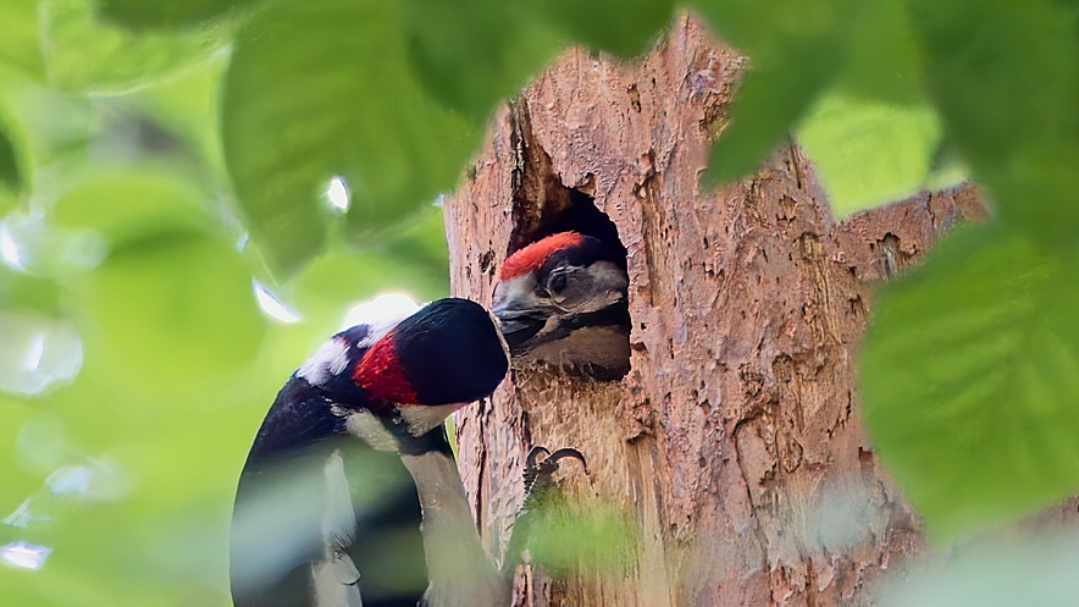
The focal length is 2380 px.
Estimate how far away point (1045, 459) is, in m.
0.348
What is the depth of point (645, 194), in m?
0.554
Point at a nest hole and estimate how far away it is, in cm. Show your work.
Location: (555, 218)
Opposite edges: (519, 103), (603, 380)
Span in pixels = sqrt((603 - 519)^2 + (380 - 103)^2) = 289 px
Physical span: about 7.6 cm
Depth = focal length * physical span / span in pixels = 2380 * 7.6 / 289 = 62.6 cm
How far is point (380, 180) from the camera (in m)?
0.348
